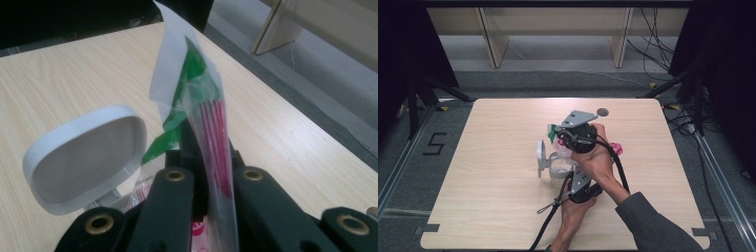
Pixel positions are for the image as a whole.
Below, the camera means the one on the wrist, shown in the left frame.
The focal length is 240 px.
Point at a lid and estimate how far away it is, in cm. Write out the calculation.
Pixel: (83, 155)
Endpoints: (30, 188), (145, 130)
Span in the image = √((145 − 30)² + (188 − 130)²) = 129 px
Physical span ≈ 7.2 cm
Depth = focal length × physical span / span in the image = 240 × 7.2 / 129 = 13.4 cm
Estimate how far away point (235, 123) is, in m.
0.391
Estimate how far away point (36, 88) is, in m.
0.363
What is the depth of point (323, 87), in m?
1.617
